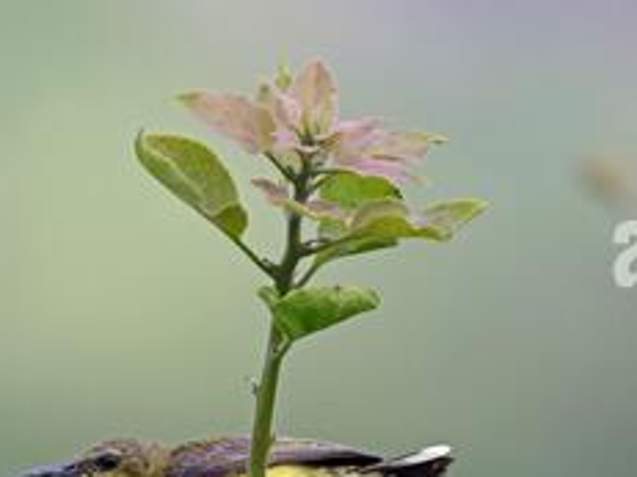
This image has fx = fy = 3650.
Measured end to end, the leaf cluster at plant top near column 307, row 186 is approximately 7.4 centimetres.
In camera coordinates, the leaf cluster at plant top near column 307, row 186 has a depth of 83.9 centimetres.
